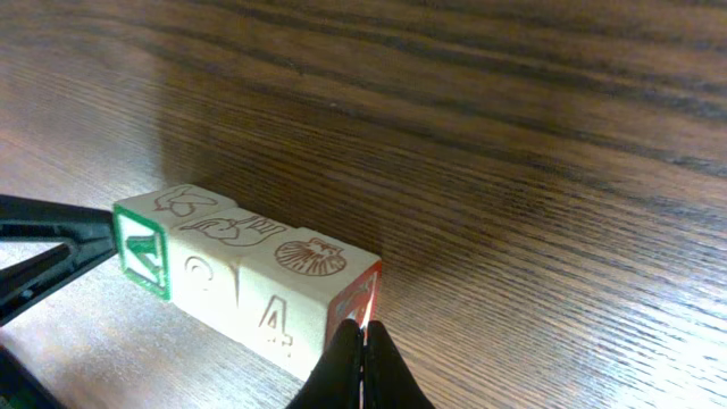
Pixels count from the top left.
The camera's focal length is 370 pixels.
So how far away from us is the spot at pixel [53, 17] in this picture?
17.6 cm
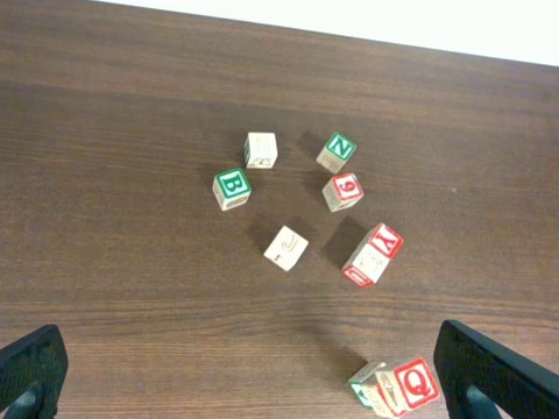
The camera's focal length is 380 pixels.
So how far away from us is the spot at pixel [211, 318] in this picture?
36.4 cm
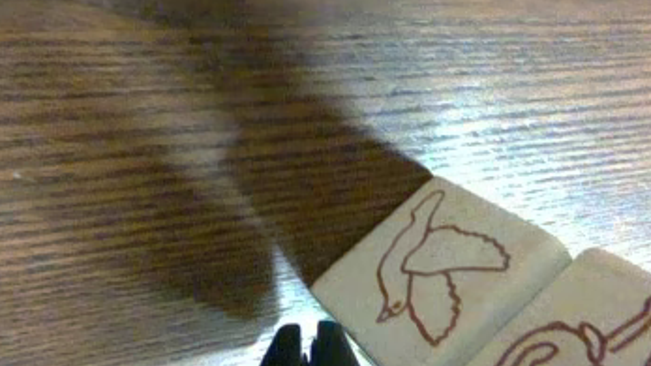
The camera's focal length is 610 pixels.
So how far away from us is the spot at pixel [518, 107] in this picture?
11.5 cm
